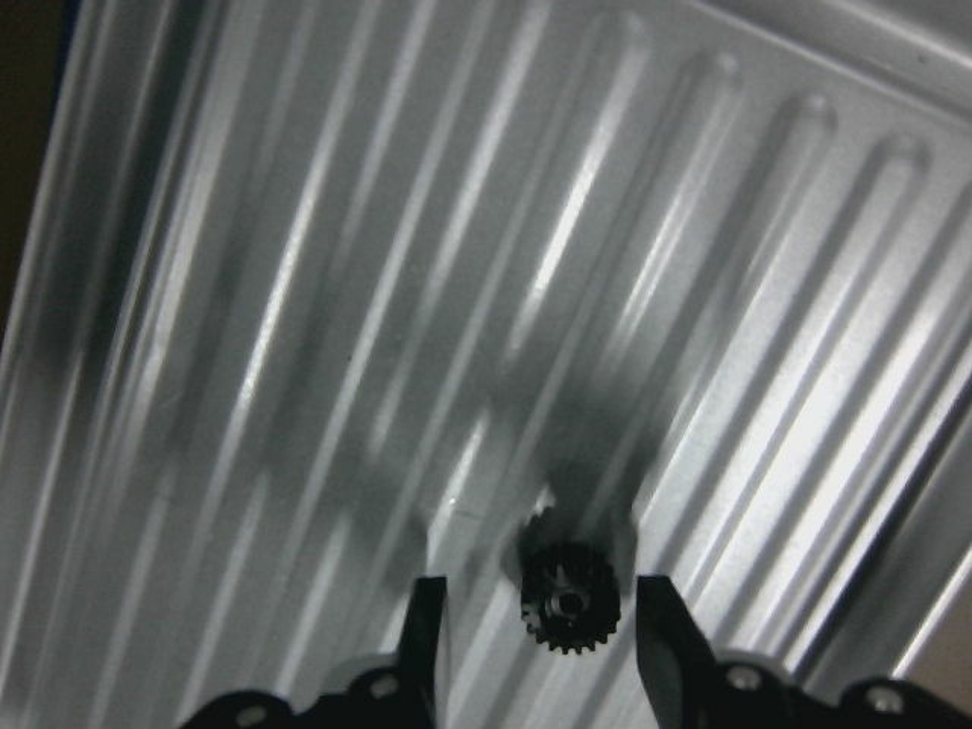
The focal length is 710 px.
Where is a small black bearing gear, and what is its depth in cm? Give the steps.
Position in the image: (568, 593)
Edges: (570, 542), (570, 649)
Size in the image = 649 − 542 = 107 px
True size ≈ 2.2 cm
Distance from the camera = focal length × true size ÷ size in the image = 710 × 2.2 ÷ 107 = 14.6 cm
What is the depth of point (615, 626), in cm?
15.2
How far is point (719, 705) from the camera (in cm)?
10.8
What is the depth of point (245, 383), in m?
0.15
